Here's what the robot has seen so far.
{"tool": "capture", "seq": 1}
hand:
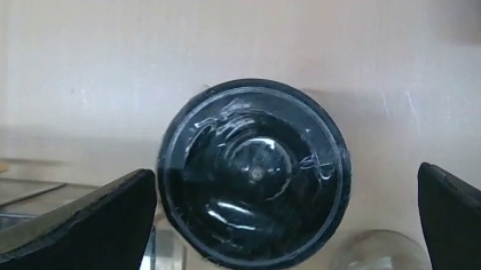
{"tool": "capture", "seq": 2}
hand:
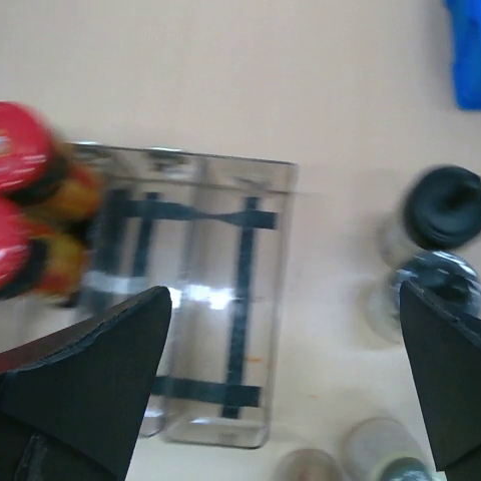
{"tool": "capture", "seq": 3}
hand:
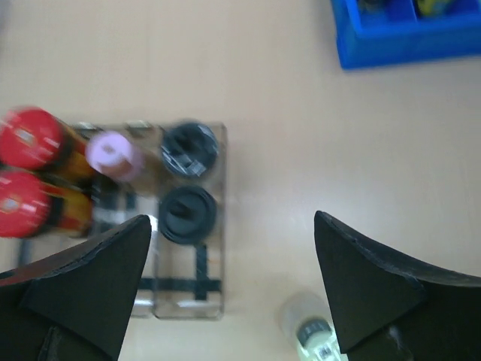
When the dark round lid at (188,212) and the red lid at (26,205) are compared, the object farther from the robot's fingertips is the red lid.
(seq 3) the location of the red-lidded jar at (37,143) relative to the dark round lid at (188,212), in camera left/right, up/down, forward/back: 14.9 centimetres to the left, 6.8 centimetres up and 0.3 centimetres back
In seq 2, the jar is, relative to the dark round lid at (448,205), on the left.
